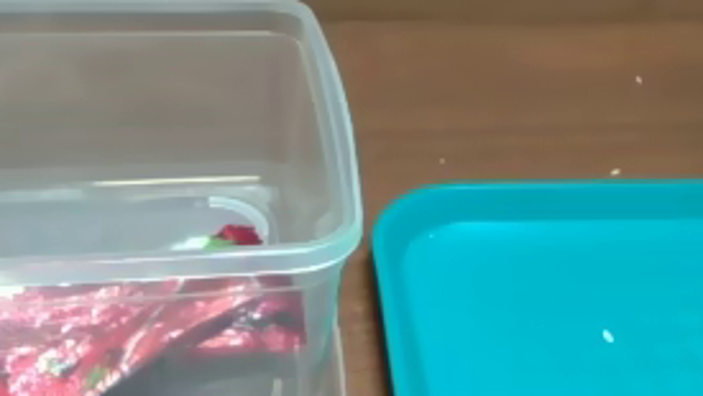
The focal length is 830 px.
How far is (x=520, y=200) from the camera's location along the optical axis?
416mm

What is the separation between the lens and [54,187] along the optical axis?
0.413m

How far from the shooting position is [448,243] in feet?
1.313

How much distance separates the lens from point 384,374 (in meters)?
0.334

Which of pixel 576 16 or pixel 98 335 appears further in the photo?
pixel 576 16

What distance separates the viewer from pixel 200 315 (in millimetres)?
265

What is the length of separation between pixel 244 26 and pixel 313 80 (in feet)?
0.217

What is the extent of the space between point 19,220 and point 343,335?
0.551 ft

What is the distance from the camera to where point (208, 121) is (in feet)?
1.323

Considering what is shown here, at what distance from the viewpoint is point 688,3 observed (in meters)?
0.647

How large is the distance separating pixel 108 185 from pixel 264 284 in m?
0.212

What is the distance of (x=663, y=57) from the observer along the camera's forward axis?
1.949ft

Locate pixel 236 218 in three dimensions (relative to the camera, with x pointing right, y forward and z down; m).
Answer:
(-0.056, 0.405, 0.009)

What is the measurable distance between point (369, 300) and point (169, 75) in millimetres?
137

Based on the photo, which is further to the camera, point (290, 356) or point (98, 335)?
point (290, 356)

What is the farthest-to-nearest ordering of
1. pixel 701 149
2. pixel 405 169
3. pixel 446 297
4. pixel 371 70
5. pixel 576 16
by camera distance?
pixel 576 16 → pixel 371 70 → pixel 701 149 → pixel 405 169 → pixel 446 297

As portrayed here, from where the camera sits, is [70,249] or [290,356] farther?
[70,249]

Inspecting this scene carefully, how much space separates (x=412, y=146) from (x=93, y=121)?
0.587ft

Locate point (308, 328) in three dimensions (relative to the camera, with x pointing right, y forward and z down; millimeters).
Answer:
(-14, 264, 40)

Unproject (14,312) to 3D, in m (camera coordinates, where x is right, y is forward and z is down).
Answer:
(-0.092, 0.231, 0.031)

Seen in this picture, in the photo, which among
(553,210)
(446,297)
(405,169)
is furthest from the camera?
(405,169)

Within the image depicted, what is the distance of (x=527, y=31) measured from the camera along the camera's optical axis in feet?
2.039

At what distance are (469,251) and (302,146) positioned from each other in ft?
0.322
